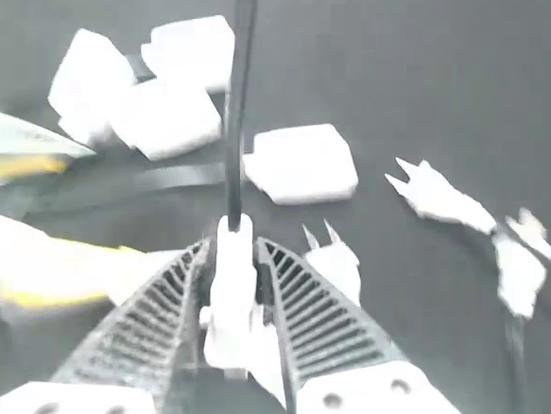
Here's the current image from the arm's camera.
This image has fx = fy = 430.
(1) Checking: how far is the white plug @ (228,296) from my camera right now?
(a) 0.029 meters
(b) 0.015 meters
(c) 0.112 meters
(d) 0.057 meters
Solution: (c)
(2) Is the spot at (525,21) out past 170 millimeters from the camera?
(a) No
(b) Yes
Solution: (b)
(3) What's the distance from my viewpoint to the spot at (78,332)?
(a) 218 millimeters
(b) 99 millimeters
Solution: (a)
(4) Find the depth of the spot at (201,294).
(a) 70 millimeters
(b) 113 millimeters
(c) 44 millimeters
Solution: (b)
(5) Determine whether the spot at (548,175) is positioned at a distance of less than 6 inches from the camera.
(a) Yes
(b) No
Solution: (b)
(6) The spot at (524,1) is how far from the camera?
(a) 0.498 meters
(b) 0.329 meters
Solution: (b)
